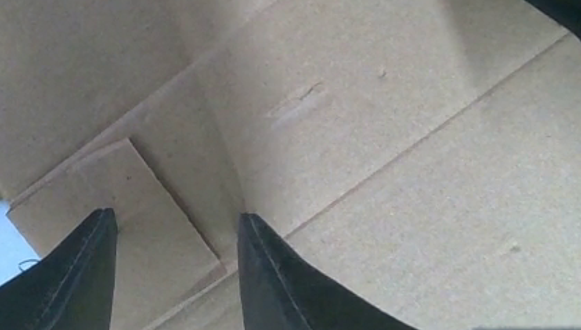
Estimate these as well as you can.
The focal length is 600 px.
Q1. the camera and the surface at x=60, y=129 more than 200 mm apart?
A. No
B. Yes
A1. A

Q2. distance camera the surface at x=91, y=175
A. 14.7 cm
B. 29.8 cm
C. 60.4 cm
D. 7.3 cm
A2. A

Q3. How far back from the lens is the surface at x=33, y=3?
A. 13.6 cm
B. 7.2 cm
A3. A

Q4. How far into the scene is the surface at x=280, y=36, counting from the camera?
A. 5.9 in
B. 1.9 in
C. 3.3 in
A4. A

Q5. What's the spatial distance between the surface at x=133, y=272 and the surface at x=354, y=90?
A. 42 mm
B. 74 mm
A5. B

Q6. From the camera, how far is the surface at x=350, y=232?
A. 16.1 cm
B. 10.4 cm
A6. A

